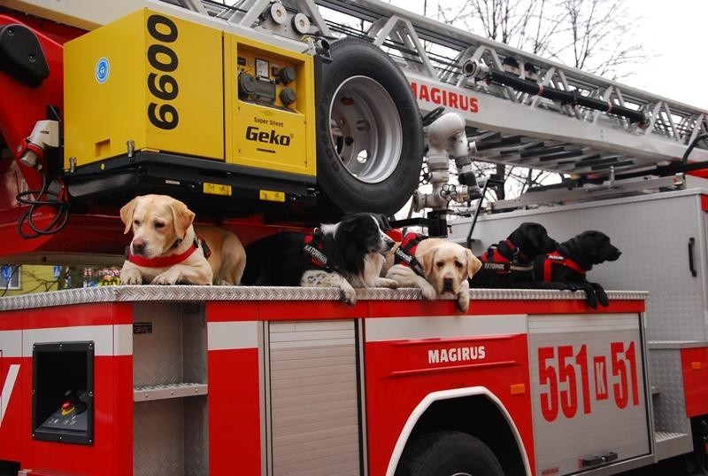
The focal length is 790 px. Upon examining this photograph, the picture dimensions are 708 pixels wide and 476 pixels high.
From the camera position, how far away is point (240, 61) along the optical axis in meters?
4.10

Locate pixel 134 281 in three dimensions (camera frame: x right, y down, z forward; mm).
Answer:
(-982, 195, 3535)

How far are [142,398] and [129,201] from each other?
122cm

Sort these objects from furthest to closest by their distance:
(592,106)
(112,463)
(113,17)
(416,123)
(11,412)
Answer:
(592,106), (416,123), (113,17), (11,412), (112,463)

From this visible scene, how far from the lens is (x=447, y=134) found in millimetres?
5719

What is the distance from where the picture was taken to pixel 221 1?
4.95 m

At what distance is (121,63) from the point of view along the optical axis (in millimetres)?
3629

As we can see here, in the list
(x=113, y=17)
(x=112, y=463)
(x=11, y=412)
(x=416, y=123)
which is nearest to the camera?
(x=112, y=463)

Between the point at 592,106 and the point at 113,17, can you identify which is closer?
the point at 113,17

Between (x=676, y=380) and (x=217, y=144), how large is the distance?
441cm

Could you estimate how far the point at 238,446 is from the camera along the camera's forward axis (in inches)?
124

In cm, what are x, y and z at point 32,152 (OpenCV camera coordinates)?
(-157, -42, 385)

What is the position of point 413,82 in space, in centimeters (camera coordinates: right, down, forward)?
(44, -115, 583)

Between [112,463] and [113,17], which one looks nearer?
[112,463]

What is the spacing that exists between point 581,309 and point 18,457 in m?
3.59

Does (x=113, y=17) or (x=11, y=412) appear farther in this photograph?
(x=113, y=17)

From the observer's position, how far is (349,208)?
4766 millimetres

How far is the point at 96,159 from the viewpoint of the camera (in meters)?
3.71

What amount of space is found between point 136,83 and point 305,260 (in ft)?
4.40

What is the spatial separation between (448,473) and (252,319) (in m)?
1.48

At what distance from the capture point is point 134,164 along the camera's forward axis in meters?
3.53

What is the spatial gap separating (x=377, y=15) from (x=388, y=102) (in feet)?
2.98

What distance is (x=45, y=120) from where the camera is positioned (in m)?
3.95
